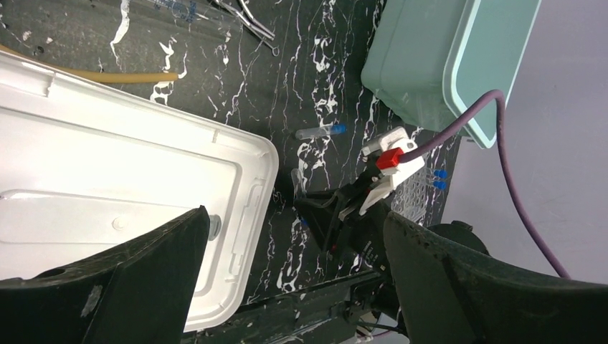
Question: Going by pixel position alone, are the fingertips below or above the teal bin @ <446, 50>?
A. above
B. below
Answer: B

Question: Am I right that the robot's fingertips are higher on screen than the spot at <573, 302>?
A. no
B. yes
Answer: B

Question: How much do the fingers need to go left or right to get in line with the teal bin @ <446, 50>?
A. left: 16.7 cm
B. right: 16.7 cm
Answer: B

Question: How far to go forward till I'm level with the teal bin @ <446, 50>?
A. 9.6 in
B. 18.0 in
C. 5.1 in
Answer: A

